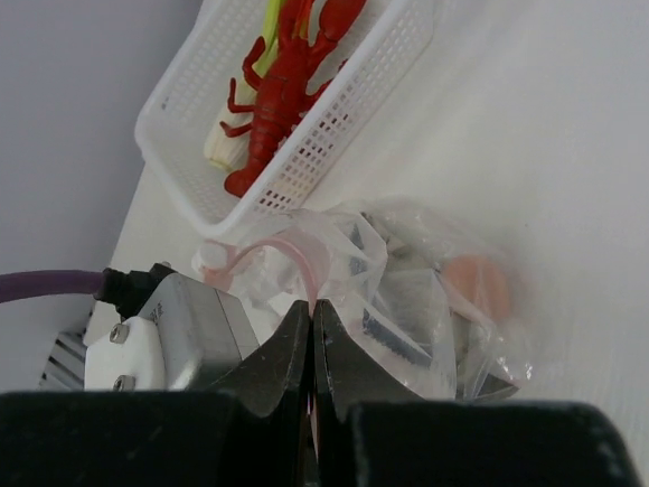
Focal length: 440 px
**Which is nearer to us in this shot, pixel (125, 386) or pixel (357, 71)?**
pixel (125, 386)

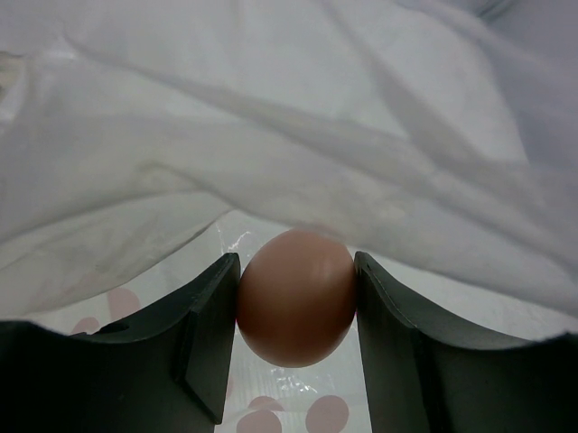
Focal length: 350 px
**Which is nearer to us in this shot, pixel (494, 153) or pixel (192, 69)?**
pixel (192, 69)

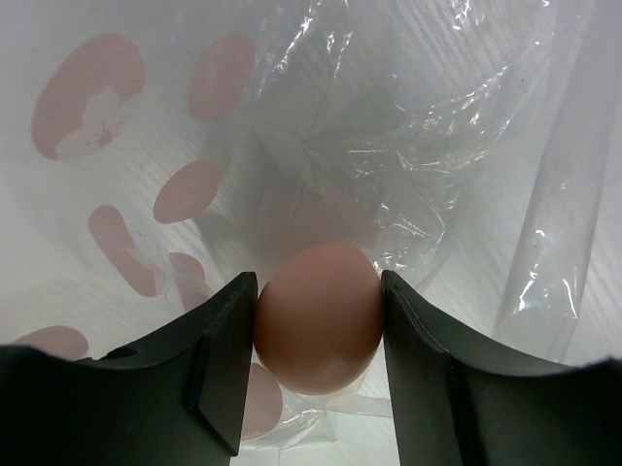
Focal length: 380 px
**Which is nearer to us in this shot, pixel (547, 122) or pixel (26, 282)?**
pixel (547, 122)

